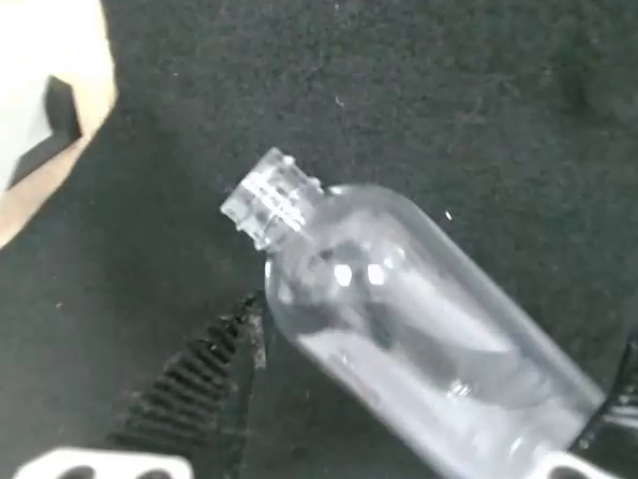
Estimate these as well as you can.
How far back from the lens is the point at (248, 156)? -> About 13.4cm.
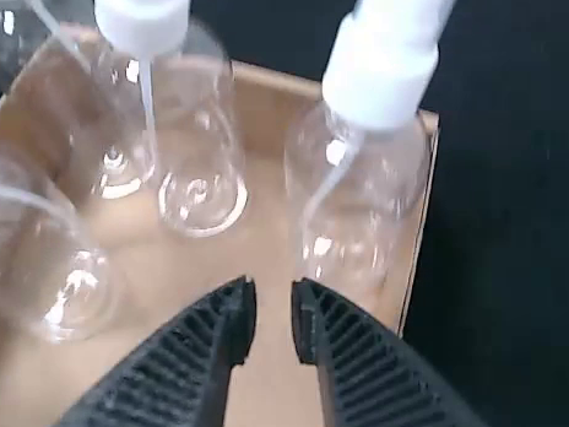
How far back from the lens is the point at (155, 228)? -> About 23.2cm.
